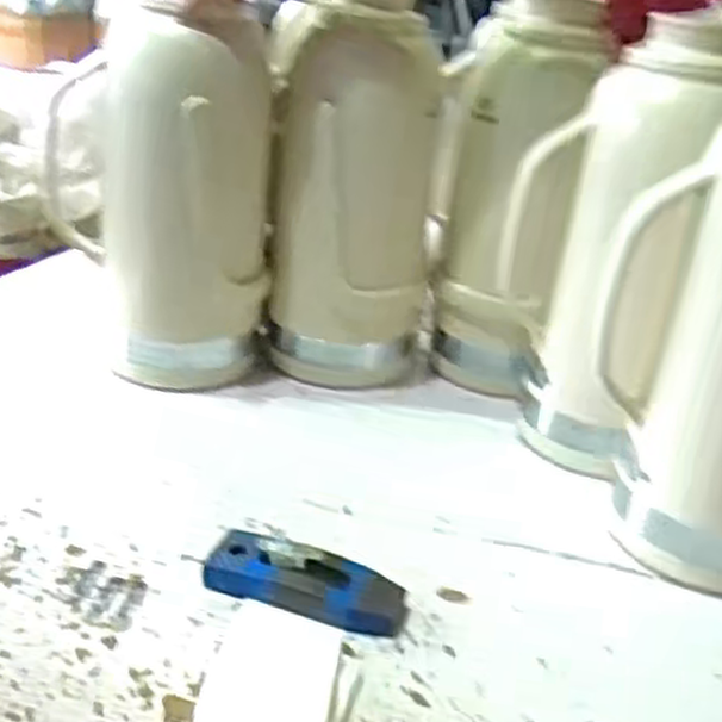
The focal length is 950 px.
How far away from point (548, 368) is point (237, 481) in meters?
0.290

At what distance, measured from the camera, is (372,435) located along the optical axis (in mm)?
867

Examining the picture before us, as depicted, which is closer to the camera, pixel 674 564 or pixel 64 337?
pixel 674 564

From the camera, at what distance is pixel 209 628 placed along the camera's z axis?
611mm

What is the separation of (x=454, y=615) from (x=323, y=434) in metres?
0.256

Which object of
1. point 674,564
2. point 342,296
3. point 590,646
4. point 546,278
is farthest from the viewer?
point 342,296

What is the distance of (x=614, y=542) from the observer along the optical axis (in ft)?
2.436

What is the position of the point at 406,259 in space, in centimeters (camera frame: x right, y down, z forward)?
(4.5, -9.9, 93.1)

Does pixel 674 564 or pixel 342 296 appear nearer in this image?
pixel 674 564

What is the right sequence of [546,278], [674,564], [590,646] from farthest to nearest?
1. [546,278]
2. [674,564]
3. [590,646]

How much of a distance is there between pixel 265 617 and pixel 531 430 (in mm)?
361

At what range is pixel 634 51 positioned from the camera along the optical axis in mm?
759

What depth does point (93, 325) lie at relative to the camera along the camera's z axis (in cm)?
98.3

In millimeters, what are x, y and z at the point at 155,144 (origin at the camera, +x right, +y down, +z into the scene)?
(-173, -182, 799)

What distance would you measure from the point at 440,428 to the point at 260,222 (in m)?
0.257

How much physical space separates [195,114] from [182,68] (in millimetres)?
38

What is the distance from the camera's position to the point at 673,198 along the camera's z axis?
0.650m

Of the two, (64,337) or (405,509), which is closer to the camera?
(405,509)

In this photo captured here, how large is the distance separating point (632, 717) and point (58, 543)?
0.406m

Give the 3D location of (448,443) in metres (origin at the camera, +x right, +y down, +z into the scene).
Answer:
(0.080, 0.076, 0.865)

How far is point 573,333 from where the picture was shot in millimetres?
824

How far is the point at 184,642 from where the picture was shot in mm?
595

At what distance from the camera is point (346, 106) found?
816 mm
